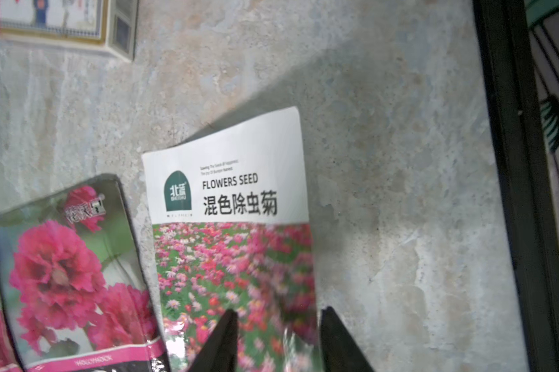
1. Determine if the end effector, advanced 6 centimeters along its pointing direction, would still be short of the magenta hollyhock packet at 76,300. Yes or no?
no
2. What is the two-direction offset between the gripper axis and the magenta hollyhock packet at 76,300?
13.8 centimeters left and 4.4 centimeters down
